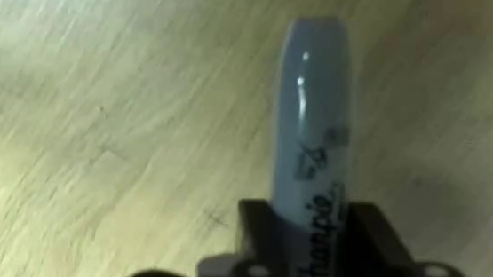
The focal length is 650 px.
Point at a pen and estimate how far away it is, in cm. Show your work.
Pixel: (314, 98)
Edges: (271, 181), (345, 184)
Size in the image = sqrt((345 - 271)^2 + (184 - 181)^2) = 74 px
Actual size: about 1.8 cm
Distance from the camera = focal length * actual size / size in the image = 650 * 1.8 / 74 = 15.8 cm
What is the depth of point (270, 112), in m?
0.309
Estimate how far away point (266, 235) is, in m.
0.145
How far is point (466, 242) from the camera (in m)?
0.335
